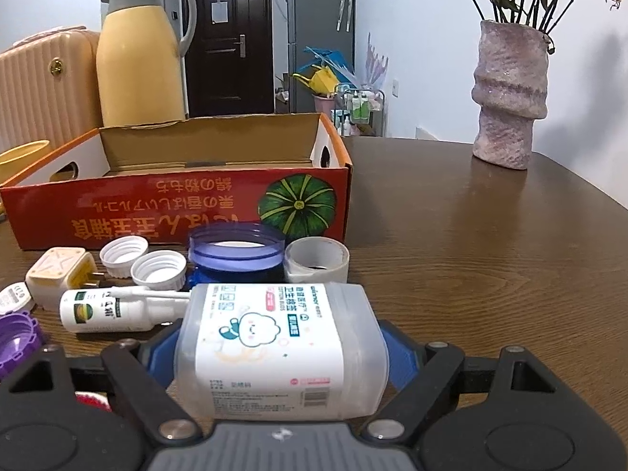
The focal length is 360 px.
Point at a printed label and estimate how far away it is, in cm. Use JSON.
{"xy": [270, 352], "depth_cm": 11.6}
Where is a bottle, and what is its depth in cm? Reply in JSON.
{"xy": [85, 309], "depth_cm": 19.0}
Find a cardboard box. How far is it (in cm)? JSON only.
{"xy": [154, 183], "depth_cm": 25.6}
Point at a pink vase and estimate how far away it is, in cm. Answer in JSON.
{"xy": [513, 60], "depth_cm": 40.1}
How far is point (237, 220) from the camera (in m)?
0.275
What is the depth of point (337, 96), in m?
2.120
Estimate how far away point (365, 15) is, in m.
2.147
